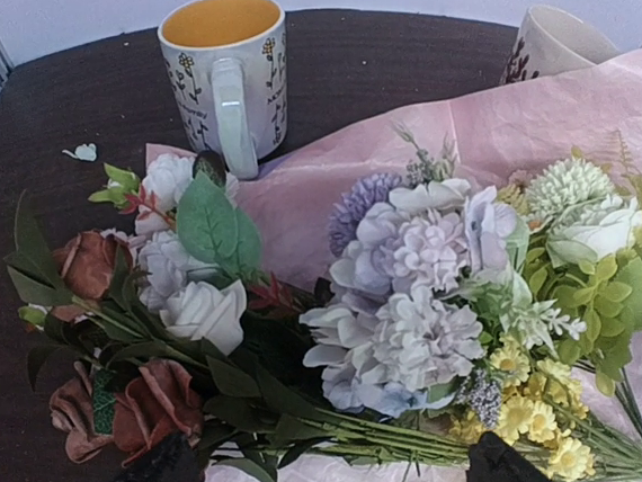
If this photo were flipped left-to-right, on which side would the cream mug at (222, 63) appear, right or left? right
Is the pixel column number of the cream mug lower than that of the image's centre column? yes
